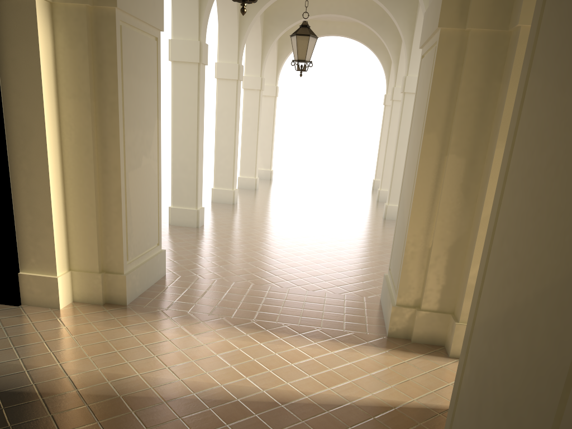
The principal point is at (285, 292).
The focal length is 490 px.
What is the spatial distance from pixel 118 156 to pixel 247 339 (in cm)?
276

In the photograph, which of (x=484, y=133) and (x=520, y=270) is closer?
(x=520, y=270)

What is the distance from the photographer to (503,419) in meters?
2.22

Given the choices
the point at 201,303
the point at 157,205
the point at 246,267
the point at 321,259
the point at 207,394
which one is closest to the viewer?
the point at 207,394

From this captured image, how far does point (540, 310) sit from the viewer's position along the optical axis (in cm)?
196

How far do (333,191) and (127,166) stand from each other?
14784 millimetres

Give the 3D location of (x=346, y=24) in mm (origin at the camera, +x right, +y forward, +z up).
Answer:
(2492, 20113, 11006)

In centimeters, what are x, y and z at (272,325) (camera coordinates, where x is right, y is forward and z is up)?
(-18, 635, -43)

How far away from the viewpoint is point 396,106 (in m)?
17.3

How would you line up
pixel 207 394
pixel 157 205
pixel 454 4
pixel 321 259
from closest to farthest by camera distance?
pixel 207 394 < pixel 454 4 < pixel 157 205 < pixel 321 259

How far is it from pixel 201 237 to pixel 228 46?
6541 mm

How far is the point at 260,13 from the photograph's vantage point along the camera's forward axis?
13730 mm

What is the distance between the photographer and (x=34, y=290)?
6269 mm

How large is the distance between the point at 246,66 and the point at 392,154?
6111 mm

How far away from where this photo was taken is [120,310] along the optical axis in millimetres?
6451

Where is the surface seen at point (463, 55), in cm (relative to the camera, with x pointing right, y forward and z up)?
(190, 524, 254)

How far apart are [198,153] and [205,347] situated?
6.76m

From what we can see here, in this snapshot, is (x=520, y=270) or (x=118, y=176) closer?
(x=520, y=270)

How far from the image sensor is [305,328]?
6.37 metres

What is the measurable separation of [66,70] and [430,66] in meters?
4.20

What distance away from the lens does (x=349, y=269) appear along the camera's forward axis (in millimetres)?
9186

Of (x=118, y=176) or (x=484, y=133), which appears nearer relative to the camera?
(x=484, y=133)

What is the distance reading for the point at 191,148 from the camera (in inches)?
435
